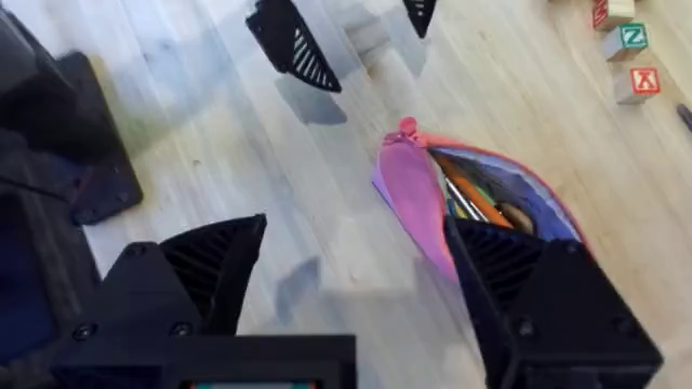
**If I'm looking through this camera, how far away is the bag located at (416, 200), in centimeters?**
about 38.7 centimeters

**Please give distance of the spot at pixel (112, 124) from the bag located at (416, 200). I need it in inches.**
about 13.8 inches

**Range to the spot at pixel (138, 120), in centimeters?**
about 45.2 centimeters

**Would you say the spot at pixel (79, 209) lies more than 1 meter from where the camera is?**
no

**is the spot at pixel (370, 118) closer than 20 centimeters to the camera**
no

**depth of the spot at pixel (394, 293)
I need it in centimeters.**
about 41.9 centimeters

